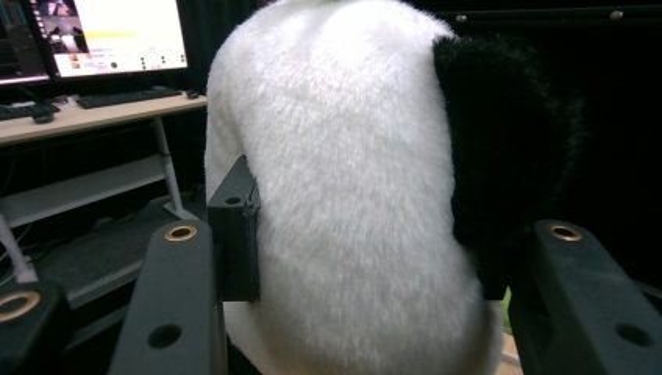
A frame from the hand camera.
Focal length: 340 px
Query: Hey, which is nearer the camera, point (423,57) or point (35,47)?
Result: Point (423,57).
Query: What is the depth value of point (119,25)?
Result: 1.60 meters.
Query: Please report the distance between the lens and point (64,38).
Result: 1.49 meters.
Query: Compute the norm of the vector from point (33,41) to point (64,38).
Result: 0.11 meters.
